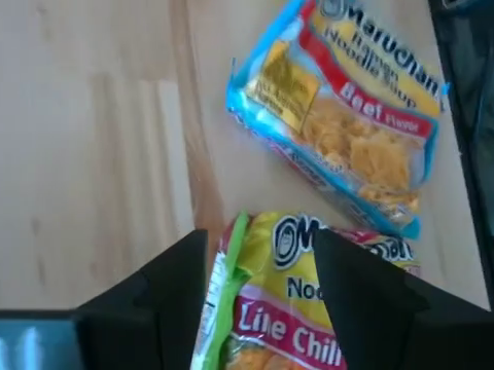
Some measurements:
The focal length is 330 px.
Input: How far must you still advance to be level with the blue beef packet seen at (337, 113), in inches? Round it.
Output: In the gripper's forward direction, the gap from the tips to the blue beef packet seen at (337, 113) measures 3 in.
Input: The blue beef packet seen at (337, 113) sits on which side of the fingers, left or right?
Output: To bring the tool in line with the blue beef packet seen at (337, 113), nudge it right.
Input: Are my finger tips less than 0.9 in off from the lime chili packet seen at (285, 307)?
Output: No.
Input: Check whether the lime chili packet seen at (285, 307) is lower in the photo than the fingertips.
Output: Yes.
